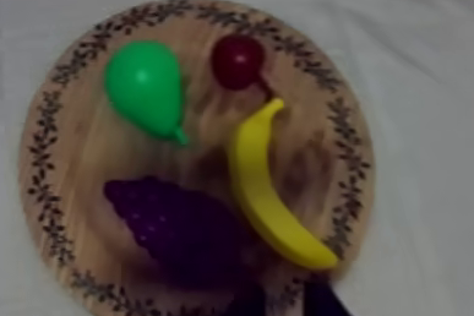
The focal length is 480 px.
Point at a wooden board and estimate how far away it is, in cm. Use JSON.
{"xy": [205, 143], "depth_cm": 39.1}
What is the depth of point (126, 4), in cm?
39.6
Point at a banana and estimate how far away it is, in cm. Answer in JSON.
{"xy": [267, 197], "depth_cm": 36.2}
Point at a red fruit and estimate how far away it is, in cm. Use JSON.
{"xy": [237, 61], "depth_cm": 37.4}
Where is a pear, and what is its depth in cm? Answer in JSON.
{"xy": [145, 86], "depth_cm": 33.6}
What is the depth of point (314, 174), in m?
0.40
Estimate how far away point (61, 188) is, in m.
0.35
